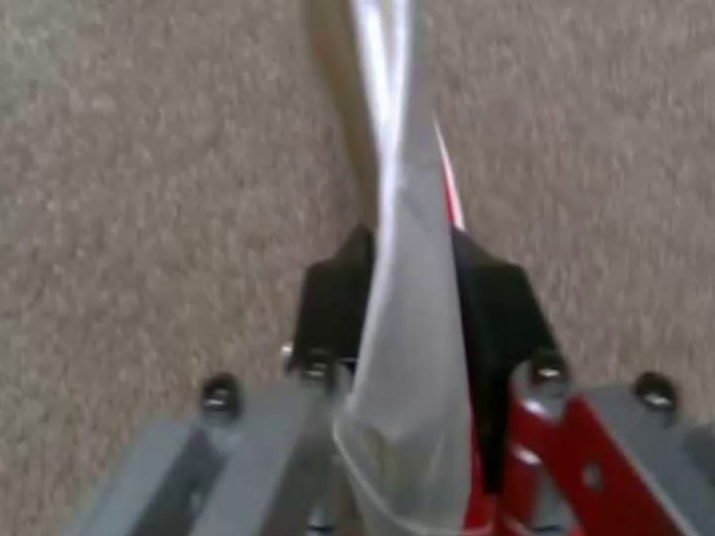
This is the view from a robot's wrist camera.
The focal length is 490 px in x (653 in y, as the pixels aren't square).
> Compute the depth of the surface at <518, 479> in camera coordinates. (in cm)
about 8.8 cm
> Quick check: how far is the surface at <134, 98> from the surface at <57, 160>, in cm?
about 3.7 cm
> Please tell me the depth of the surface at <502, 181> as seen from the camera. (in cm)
about 19.9 cm
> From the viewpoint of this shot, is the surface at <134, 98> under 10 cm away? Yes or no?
no
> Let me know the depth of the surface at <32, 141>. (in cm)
about 20.3 cm
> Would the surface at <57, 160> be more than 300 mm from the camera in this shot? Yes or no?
no
